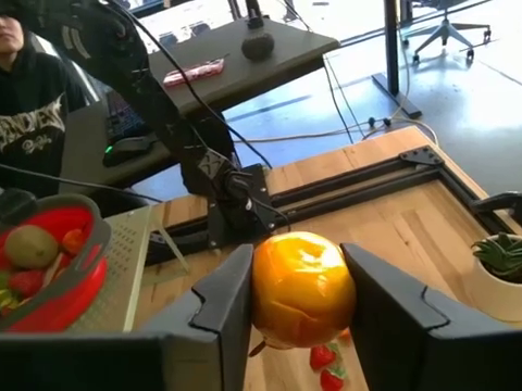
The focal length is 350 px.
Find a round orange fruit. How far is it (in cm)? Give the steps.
Position in the image: (303, 285)
Opposite edges: (303, 231), (303, 347)
Size in pixels = 347 - 231 = 116 px
Actual size ≈ 2.9 cm
Depth = focal length * actual size / size in pixels = 350 * 2.9 / 116 = 8.8 cm
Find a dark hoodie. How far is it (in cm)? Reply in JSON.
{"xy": [5, 103], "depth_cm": 118.8}
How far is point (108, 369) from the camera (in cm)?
3.4
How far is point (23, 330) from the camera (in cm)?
34.2
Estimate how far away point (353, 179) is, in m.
0.674
